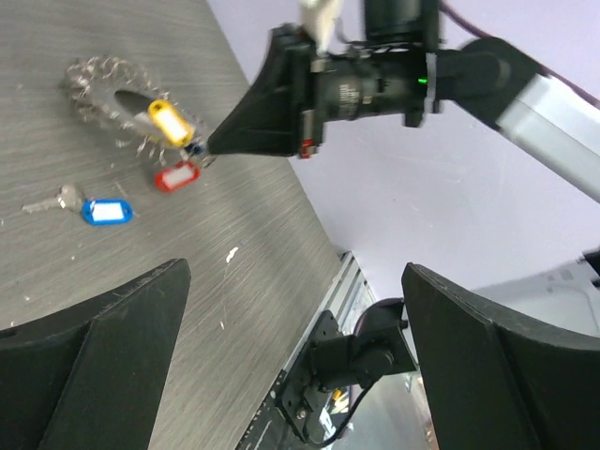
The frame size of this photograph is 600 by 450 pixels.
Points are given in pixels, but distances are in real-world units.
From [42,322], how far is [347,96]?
0.937ft

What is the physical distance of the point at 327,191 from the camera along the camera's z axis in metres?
0.75

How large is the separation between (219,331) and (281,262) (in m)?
0.17

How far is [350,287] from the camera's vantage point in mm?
710

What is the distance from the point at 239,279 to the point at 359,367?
0.580 ft

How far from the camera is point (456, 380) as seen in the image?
0.326ft

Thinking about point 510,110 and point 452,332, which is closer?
point 452,332

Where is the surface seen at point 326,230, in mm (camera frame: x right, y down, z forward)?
(56, 7, 780)

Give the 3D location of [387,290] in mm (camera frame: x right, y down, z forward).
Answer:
(187, 136, 785)

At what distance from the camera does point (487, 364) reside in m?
0.08

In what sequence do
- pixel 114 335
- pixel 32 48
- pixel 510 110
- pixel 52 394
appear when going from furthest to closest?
pixel 32 48 → pixel 510 110 → pixel 114 335 → pixel 52 394

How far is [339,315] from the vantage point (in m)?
0.63

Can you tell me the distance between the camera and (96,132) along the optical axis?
346 mm

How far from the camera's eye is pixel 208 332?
14.72 inches

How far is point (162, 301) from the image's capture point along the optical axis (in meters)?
0.12

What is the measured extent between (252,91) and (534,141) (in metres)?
0.24
